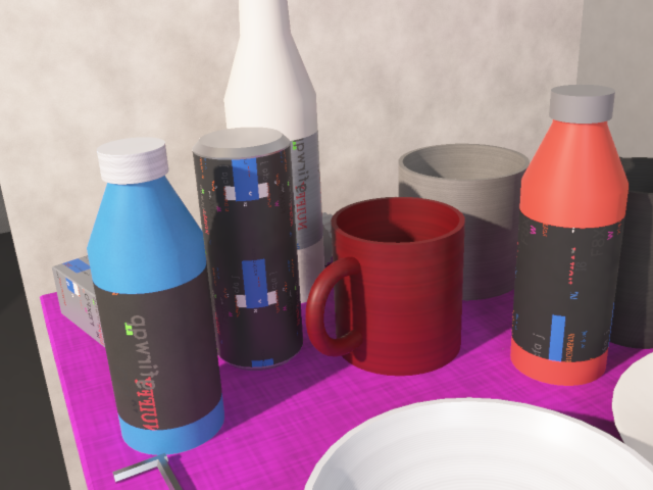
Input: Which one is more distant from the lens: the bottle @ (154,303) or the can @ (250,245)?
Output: The can
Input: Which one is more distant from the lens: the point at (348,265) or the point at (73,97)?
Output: The point at (73,97)
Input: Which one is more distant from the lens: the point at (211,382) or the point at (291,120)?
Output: The point at (291,120)
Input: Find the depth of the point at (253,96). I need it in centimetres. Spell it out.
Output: Forty-four centimetres
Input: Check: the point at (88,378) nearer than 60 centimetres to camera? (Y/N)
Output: Y
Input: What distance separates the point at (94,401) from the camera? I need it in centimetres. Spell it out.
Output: Forty centimetres
